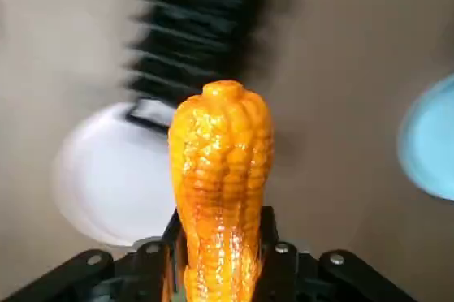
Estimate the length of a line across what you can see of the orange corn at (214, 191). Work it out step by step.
Real size ≈ 3.6 cm
Edge pixels: (175, 191), (262, 191)
Size in pixels = 262 - 175 = 87 px
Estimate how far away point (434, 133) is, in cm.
39.3
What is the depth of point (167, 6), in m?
0.342
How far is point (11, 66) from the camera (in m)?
0.433
